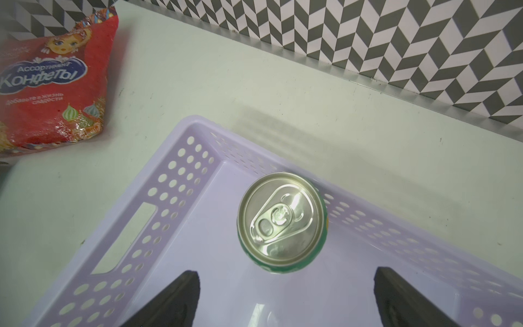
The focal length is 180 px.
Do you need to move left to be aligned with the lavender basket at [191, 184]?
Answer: yep
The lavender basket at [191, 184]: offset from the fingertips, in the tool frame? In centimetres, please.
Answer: 10.6 to the left; 2.7 down; 13.2 forward
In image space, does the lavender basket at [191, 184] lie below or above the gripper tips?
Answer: above
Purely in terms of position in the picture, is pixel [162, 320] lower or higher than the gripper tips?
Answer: lower
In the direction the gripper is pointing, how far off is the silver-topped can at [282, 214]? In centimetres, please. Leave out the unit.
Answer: 2.8
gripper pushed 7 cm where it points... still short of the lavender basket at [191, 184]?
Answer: yep
